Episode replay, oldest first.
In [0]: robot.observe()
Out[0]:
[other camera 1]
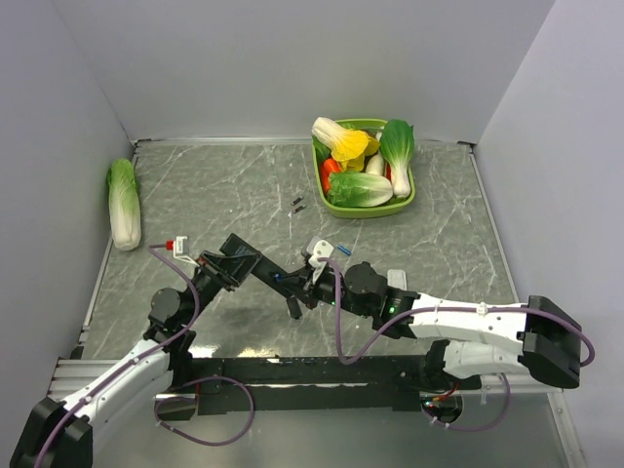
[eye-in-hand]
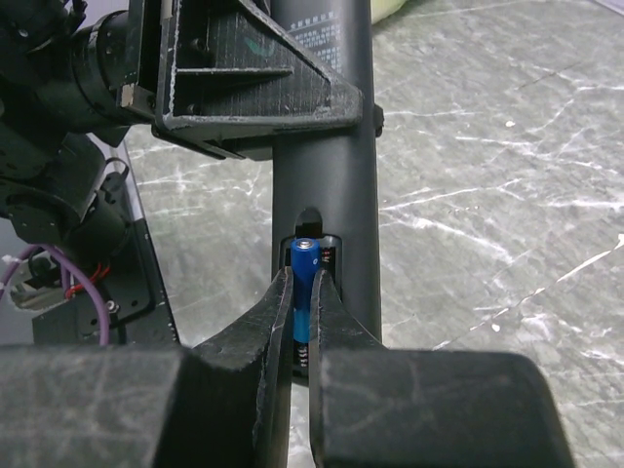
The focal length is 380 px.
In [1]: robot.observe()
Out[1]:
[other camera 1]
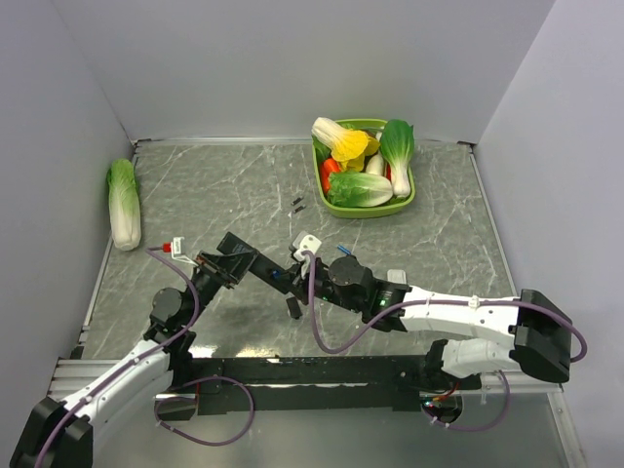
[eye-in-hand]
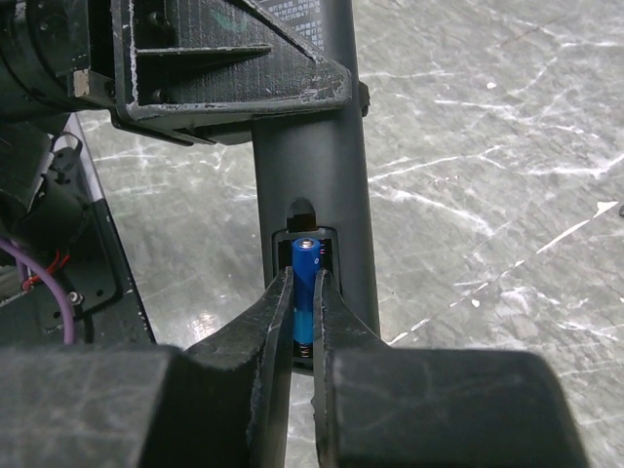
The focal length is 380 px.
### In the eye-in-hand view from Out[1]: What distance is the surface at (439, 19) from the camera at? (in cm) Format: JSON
{"estimate_cm": 48.7}

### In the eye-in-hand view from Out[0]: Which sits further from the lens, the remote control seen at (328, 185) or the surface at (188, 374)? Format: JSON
{"estimate": "remote control seen at (328, 185)"}

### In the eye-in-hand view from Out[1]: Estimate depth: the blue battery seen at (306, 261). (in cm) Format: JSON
{"estimate_cm": 13.9}

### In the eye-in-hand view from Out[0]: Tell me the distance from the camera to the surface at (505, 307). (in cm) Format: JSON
{"estimate_cm": 33.8}

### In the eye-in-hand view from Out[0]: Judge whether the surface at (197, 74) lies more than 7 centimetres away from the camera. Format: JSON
{"estimate": true}

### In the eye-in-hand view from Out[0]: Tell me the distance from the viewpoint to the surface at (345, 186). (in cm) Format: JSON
{"estimate_cm": 15.2}

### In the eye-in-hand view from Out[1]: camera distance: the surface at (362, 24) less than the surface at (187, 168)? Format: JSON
{"estimate": false}

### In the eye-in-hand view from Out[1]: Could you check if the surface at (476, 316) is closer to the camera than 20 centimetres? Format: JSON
{"estimate": false}

